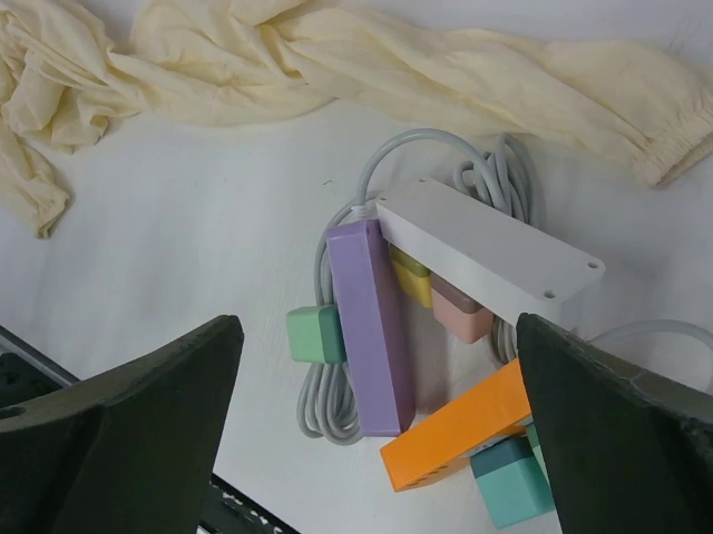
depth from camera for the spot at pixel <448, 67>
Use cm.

34.8

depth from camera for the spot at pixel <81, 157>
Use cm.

62.1

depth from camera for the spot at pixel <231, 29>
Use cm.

45.1

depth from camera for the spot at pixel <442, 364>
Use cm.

37.4

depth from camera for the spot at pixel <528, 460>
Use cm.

28.7

